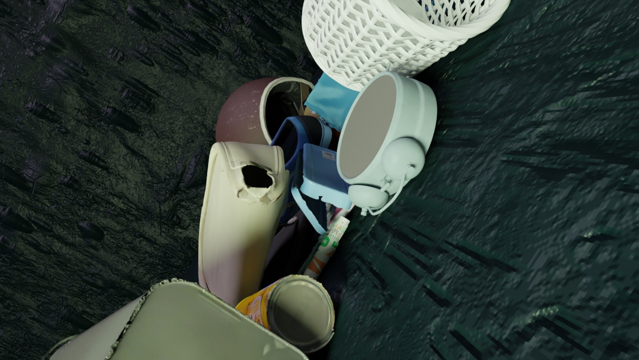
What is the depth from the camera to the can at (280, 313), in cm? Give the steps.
Edges: (245, 297), (323, 347)
Actual size parallel to the image plane ≈ 8.5 cm
Size in pixels = √((323 - 245)² + (347 - 297)²) = 93 px
Focal length ≈ 460 px
Depth = focal length · actual size / size in pixels = 460 · 8.5 / 93 = 42.0 cm
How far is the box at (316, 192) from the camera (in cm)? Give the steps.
Edges: (299, 155), (327, 229)
Actual size parallel to the image plane ≈ 10.0 cm
Size in pixels = √((327 - 299)² + (229 - 155)²) = 79 px
Depth = focal length · actual size / size in pixels = 460 · 10.0 / 79 = 58.2 cm
